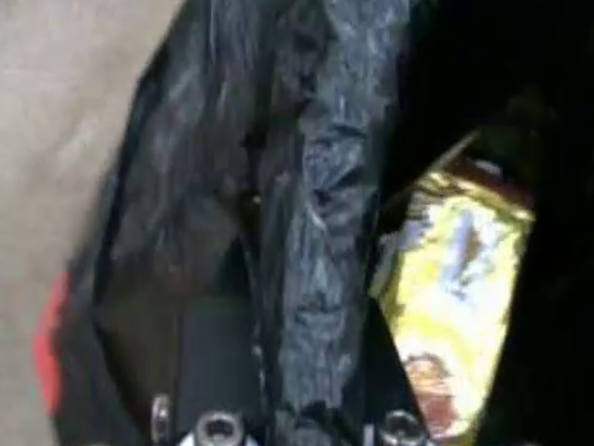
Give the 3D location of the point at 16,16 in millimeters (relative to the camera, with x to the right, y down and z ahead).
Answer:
(-275, -153, 606)

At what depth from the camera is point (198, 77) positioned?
135 mm

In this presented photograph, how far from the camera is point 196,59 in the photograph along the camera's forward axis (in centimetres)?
13.6

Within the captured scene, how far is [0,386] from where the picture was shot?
436mm

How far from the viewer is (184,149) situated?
0.134 meters

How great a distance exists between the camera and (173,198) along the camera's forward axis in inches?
5.30

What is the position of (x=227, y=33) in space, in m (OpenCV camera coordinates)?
(-0.014, -0.029, 0.130)

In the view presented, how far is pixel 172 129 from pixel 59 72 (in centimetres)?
50.2

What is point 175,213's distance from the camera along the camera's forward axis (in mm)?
133

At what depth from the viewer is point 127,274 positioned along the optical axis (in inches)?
5.55

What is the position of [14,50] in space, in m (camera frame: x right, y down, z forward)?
(-0.268, -0.124, 0.586)

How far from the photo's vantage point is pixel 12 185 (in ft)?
1.698

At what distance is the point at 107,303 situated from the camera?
0.145 meters
